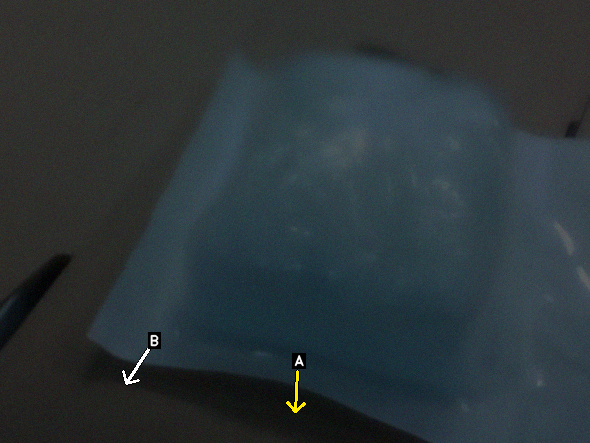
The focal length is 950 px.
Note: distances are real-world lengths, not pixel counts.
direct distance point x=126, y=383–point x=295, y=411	1.1 inches
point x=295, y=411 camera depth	6.4 inches
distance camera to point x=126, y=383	6.4 inches
